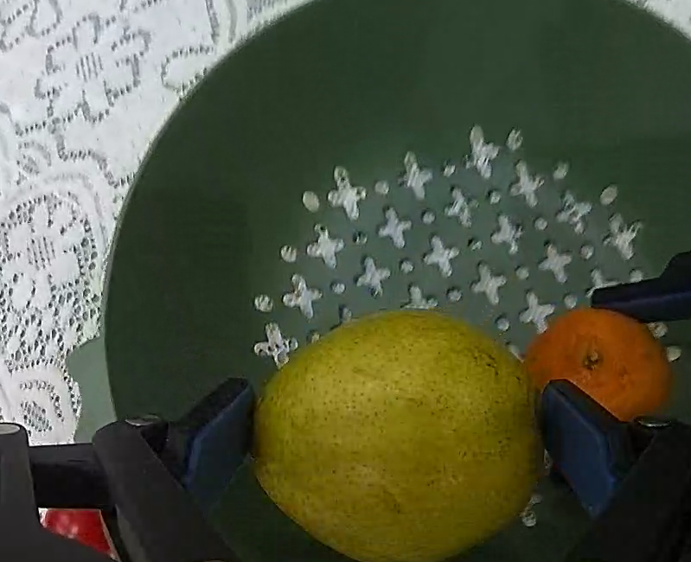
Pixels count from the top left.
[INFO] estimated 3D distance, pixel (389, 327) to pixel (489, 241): 11.1 centimetres
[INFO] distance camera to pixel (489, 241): 23.6 centimetres
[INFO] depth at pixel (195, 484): 10.6 centimetres
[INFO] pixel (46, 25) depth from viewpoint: 30.4 centimetres
